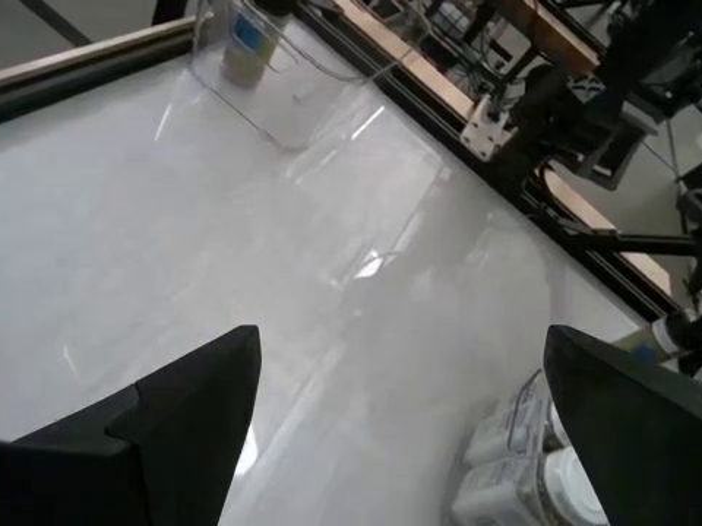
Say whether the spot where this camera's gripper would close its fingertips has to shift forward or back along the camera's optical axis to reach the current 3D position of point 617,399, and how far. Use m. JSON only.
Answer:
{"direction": "back", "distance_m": 0.030}

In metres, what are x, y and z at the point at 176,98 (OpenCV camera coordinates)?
(-0.163, -0.154, 0.446)

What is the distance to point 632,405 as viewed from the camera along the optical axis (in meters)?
0.076

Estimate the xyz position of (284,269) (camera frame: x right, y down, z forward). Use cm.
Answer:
(-5.6, 0.6, 40.0)

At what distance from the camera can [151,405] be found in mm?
67

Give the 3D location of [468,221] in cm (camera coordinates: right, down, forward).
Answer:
(14.4, -5.1, 57.6)

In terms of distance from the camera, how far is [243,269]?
14.99 inches

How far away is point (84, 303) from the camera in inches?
12.11

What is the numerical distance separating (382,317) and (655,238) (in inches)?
16.61

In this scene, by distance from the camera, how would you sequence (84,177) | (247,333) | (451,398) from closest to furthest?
(247,333)
(84,177)
(451,398)

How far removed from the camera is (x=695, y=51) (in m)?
1.527

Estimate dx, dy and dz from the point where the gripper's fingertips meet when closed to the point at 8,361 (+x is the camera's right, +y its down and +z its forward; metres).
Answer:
(-0.207, 0.036, 0.161)

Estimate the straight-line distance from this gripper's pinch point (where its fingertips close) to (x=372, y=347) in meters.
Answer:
0.297

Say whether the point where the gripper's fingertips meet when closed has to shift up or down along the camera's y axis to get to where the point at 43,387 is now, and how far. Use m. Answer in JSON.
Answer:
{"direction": "down", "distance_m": 0.051}

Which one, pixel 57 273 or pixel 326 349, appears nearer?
pixel 57 273

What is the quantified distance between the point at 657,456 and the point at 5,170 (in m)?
0.396

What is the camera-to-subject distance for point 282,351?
358 millimetres

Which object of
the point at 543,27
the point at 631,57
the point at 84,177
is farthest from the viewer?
the point at 543,27

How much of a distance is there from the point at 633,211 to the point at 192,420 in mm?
3627

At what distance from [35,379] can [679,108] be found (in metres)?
1.864

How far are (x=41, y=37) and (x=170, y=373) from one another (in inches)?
74.34

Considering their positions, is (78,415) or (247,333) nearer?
(78,415)

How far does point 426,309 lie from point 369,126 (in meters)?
0.249

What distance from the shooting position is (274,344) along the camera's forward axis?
35.8 cm

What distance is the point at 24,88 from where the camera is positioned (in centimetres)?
35.9

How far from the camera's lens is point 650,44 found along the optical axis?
1.644ft

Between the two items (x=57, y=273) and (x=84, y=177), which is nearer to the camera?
(x=57, y=273)
